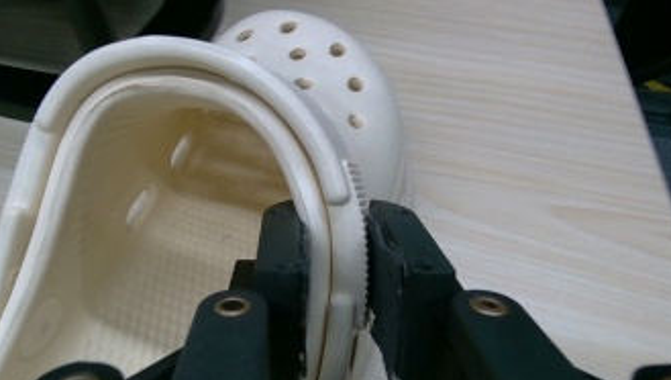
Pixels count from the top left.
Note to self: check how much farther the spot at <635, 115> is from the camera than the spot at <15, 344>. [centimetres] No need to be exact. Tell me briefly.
Around 17 centimeters, I think.
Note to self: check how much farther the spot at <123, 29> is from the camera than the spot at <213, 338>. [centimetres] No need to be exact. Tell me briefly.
Around 23 centimeters, I think.
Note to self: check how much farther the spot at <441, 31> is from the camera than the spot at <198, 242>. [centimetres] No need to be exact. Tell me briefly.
Around 14 centimeters, I think.
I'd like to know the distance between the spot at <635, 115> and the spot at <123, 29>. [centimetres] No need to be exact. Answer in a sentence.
It comes to 32 centimeters.
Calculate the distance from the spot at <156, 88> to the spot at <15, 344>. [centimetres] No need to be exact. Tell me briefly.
Straight line: 7 centimeters.
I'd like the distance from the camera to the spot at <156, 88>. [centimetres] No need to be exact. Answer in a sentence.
It's roughly 11 centimeters from the lens.
